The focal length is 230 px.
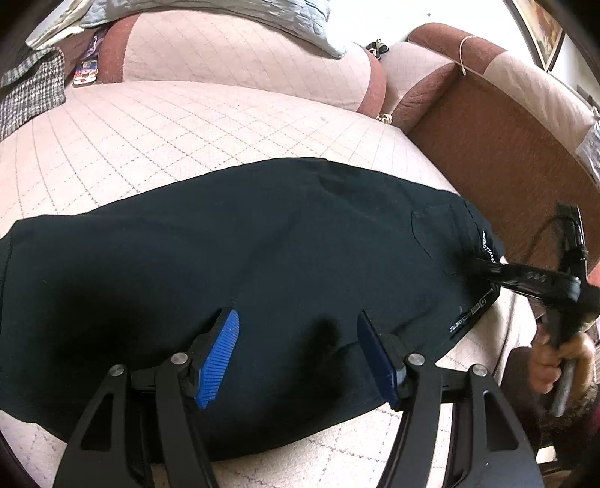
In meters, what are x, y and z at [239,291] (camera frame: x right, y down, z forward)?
(-0.034, 0.022, 0.129)

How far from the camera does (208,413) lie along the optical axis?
0.09 metres

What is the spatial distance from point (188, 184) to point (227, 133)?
0.13 metres

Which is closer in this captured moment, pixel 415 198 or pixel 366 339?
pixel 366 339

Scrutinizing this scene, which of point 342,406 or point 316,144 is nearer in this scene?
point 342,406

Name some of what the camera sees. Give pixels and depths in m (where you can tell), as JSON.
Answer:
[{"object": "grey checked cloth", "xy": [29, 89]}, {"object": "wide pink quilted sofa seat", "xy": [187, 127], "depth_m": 0.223}, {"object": "black fabric pants", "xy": [244, 262], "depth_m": 0.139}, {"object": "reddish-brown armrest", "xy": [498, 149]}, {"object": "pale blue quilted blanket", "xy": [275, 14]}]

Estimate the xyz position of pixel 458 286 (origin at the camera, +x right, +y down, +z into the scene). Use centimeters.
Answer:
(17.2, 3.6, 20.5)

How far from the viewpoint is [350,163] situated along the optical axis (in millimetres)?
299

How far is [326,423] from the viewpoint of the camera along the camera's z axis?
0.323 feet

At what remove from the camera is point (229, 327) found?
10.0 cm

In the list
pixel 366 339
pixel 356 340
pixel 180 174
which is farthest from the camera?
pixel 180 174

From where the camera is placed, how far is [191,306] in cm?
11.1

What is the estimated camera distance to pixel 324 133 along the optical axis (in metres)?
0.34

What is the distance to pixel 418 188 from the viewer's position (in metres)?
0.24

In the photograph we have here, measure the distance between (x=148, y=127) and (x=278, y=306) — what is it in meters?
0.25

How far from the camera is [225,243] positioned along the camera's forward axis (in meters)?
0.14

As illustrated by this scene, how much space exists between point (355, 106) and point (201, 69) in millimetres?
416

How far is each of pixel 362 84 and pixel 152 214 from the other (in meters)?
0.64
